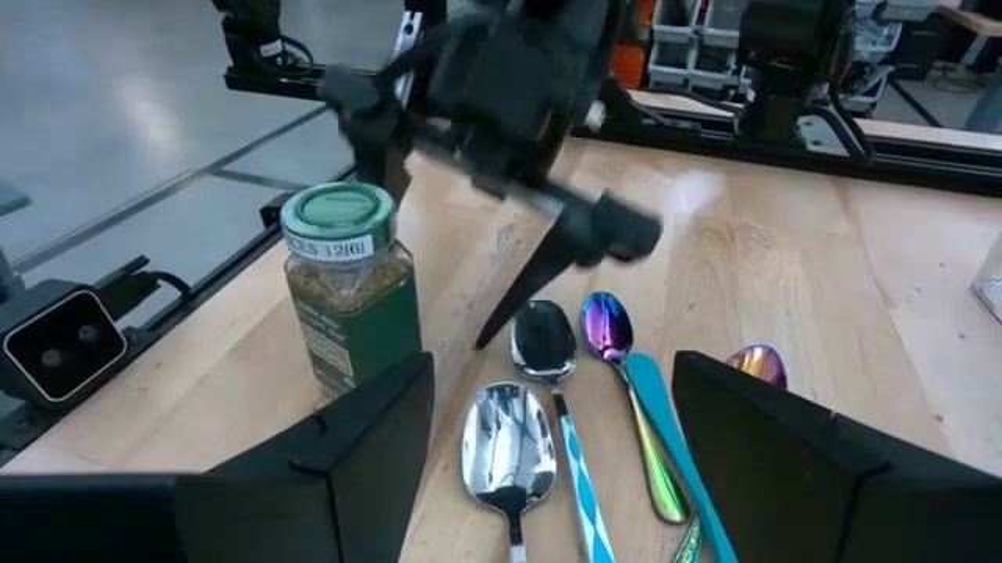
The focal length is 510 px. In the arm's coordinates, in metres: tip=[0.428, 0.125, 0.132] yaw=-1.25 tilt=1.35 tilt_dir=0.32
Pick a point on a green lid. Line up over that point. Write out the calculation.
Green lid: pixel (340, 219)
Where the gripper would land: below the picture
Offset right in the picture: about -0.074 m
Offset up in the picture: about 0.095 m
Picture right, in the arm's axes = (cos(yaw), sin(yaw)) = (cos(-1.25), sin(-1.25)) = (0.315, -0.949)
Picture up, in the arm's axes = (-sin(yaw), cos(yaw)) = (0.949, 0.315)
Move = offset right * picture right + offset up * picture up = -0.074 * (0.315, -0.949) + 0.095 * (0.949, 0.315) = (0.067, 0.100) m
Goal = tip + move = (0.428, 0.125) + (0.067, 0.100) = (0.495, 0.225) m
Distance to move = sqrt(0.067^2 + 0.100^2) = 0.120 m
Lined up before the move (within 0.02 m)? 0.120 >= 0.02, so no
